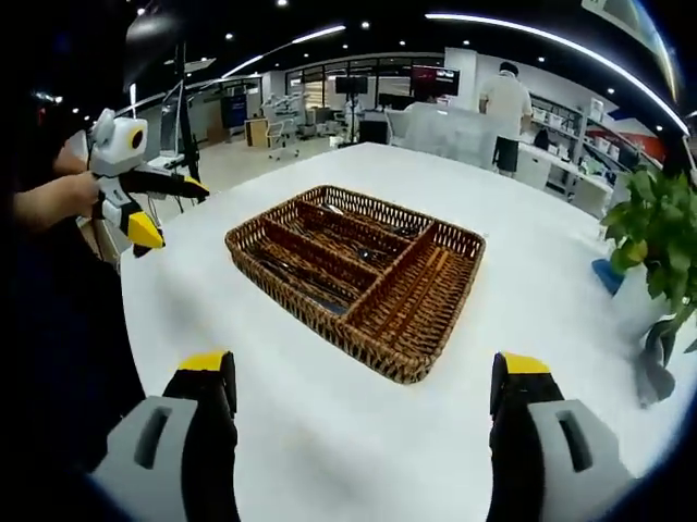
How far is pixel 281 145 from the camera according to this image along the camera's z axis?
12.727ft

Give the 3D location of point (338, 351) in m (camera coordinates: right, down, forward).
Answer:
(-0.027, 0.115, 0.250)

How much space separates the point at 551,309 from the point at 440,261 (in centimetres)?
23.2

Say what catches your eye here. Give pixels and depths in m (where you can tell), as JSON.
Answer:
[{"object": "round white table", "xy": [327, 412], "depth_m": 0.189}, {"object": "brown wicker cutlery tray", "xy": [449, 285], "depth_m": 0.317}, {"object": "potted green plant", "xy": [650, 234]}]

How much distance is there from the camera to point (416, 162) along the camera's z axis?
2.832 feet

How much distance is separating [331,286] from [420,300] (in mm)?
122

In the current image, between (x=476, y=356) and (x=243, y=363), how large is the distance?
0.917 feet

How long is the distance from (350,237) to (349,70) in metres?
5.971

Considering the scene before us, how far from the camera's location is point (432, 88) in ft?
7.507

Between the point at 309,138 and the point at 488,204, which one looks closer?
the point at 488,204

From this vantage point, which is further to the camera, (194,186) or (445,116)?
(445,116)

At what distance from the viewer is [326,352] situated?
0.249 metres

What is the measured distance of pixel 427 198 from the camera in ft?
1.859

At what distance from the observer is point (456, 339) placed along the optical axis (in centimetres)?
25.7

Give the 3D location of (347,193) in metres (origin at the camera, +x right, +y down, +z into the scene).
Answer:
(-0.027, -0.124, 0.459)

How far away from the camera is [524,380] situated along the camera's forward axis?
6.7cm

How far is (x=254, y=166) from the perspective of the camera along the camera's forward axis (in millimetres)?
3241

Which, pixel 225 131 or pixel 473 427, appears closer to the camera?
pixel 473 427
